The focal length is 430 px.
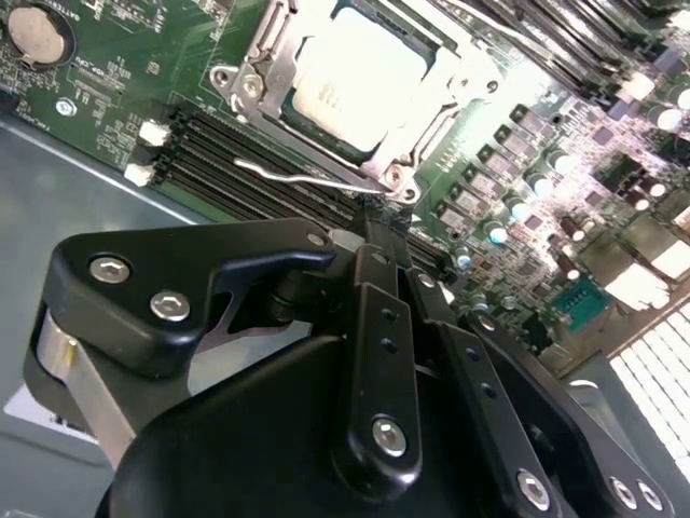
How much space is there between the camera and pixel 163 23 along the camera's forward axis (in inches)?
6.40

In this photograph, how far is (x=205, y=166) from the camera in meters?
0.188

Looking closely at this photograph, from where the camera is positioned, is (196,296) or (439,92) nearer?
(196,296)

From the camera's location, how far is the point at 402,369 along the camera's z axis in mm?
78

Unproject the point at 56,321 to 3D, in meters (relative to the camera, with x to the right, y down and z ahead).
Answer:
(-0.048, 0.011, 0.072)

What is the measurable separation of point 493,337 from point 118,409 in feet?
0.286

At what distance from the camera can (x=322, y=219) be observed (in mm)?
202

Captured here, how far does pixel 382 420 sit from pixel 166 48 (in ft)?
0.545

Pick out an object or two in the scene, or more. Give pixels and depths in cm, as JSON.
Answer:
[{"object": "socket", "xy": [349, 140], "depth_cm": 17.6}, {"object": "green board", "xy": [108, 86], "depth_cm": 17.6}]

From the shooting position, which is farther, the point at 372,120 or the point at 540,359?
the point at 540,359

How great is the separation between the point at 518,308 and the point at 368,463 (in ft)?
0.636

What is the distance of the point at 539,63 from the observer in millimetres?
164

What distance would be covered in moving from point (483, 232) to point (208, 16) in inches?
5.88

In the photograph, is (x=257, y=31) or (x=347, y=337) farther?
(x=257, y=31)

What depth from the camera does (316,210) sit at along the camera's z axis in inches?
7.88

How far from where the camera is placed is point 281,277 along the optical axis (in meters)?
0.106

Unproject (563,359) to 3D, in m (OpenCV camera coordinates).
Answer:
(0.110, 0.052, 0.213)

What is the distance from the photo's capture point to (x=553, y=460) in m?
0.089
